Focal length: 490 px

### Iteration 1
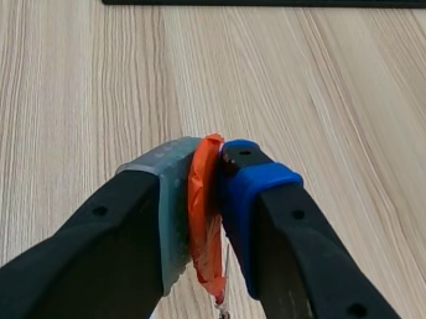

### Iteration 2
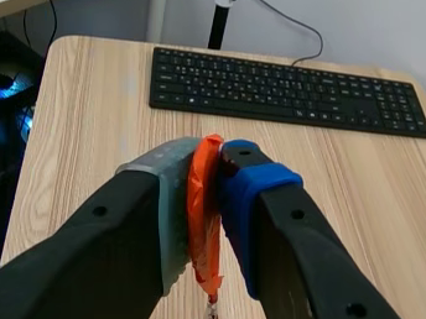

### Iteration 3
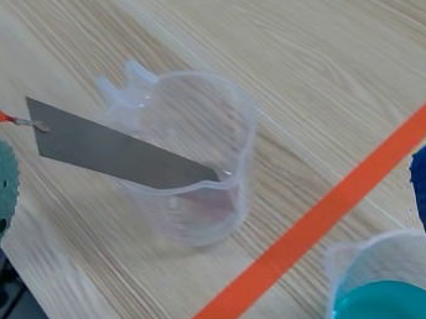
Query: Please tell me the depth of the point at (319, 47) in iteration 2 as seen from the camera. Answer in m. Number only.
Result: 0.888
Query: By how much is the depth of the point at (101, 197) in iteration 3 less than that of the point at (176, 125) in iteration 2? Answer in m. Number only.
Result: 0.256
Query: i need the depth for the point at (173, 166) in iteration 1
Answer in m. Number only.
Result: 0.110
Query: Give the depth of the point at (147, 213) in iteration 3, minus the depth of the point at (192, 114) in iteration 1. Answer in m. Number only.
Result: -0.145
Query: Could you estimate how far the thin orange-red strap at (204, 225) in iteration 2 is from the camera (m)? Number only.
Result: 0.119
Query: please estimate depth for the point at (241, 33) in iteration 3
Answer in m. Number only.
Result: 0.437
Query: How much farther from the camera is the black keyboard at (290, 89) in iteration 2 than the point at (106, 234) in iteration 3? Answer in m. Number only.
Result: 0.342
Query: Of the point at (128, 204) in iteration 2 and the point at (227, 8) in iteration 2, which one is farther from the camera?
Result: point at (227, 8) in iteration 2
